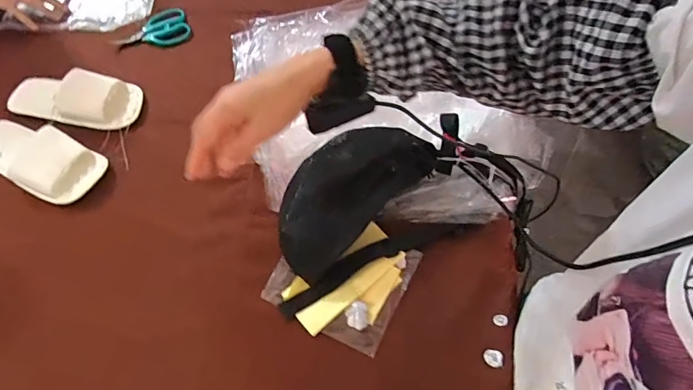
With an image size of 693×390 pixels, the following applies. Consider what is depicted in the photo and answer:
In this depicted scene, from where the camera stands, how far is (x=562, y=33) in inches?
13.38

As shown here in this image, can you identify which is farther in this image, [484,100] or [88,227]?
[88,227]

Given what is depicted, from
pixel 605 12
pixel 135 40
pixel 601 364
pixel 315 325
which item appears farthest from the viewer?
pixel 135 40

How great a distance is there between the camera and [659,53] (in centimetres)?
27.1

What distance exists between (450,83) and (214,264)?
450 mm

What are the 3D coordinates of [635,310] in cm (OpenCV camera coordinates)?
(19.9, 8.0, 30.0)

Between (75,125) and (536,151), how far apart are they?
76.0 cm

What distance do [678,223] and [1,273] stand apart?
0.816m

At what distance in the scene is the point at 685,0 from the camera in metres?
0.263

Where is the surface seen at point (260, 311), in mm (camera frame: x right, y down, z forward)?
(-123, 167, 626)

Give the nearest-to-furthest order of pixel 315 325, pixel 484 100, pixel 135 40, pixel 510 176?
pixel 484 100
pixel 315 325
pixel 510 176
pixel 135 40

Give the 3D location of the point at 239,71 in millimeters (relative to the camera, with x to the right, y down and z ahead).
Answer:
(-183, -210, 745)

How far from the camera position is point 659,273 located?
0.287 meters

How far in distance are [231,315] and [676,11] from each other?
590 mm

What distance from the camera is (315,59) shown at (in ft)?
1.224

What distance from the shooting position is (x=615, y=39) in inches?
11.23

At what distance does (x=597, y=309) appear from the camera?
359mm

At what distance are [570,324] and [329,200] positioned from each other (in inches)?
13.81

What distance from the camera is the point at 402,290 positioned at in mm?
601

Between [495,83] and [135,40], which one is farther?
[135,40]

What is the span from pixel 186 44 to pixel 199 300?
1.640 ft

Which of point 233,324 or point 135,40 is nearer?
point 233,324

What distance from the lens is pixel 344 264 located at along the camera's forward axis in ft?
2.019
